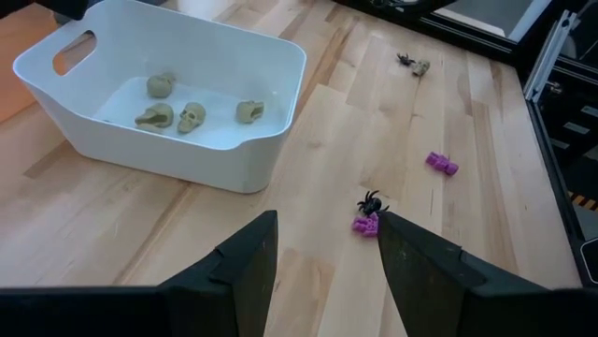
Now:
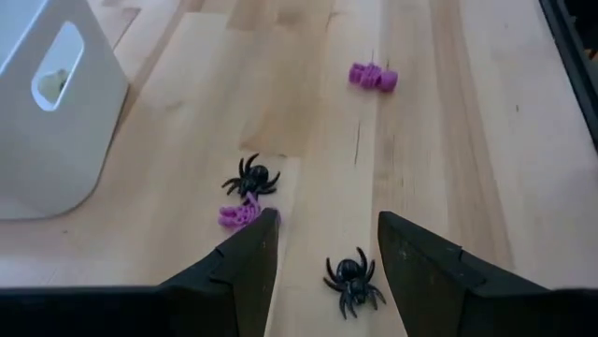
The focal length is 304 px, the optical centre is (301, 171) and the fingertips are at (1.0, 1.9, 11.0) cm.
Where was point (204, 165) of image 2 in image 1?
[338, 188]
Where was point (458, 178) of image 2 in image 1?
[491, 238]
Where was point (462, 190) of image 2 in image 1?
[493, 246]
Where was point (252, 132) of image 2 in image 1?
[367, 177]
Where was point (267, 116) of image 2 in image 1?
[376, 169]
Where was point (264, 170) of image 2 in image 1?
[379, 202]
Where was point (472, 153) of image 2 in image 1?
[499, 226]
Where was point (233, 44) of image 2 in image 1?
[350, 115]
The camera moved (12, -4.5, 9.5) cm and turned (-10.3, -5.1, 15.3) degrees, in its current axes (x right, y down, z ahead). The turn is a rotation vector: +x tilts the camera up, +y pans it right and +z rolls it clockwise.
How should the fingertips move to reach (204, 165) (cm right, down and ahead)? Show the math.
Same point in image 1: (338, 188)
Lens distortion: small
With the camera's turn undone = (338, 188) rotated by (10.3, 5.1, -15.3) degrees = (362, 119)
Disparity in x = 362 − 204 = 158 px
Pixels from centre = 362 − 301 = 61 px
Depth = (focal length × move right − pixels from centre × move ahead) / disparity = (304 × 12 − 61 × 9.5) / 158 = (3648 − 579.5) / 158 = 3068.5 / 158 = 19.4 cm
Right of the camera = (x − centre x) × depth / focal length = (204 − 301) × 19.4 / 304 = -6.2 cm
Down from the camera = (y − centre y) × depth / focal length = (165 − 171) × 19.4 / 304 = -0.4 cm
Offset = (right, down, depth) − fingertips = (-6.2, -0.4, 19.4) − (1.0, 1.9, 11.0) = (-7.2, -2.3, 8.4) cm
Is that point where the fingertips would close? no
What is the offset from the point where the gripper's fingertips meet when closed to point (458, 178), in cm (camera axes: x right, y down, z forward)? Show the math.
Same point in image 1: (491, 238)
Lens distortion: small
With the camera's turn undone = (491, 238) rotated by (10.3, 5.1, -15.3) degrees = (533, 127)
Disparity in x = 533 − 458 = 75 px
Pixels from centre = 533 − 301 = 232 px
Depth = (focal length × move right − pixels from centre × move ahead) / disparity = (304 × 12 − 232 × 9.5) / 75 = (3648 − 2204) / 75 = 1444 / 75 = 19.3 cm
Right of the camera = (x − centre x) × depth / focal length = (458 − 301) × 19.3 / 304 = 10.0 cm
Down from the camera = (y − centre y) × depth / focal length = (178 − 171) × 19.3 / 304 = 0.4 cm
Offset = (right, down, depth) − fingertips = (10.0, 0.4, 19.3) − (1.0, 1.9, 11.0) = (9.0, -1.5, 8.3) cm
Is that point where the fingertips would close? no
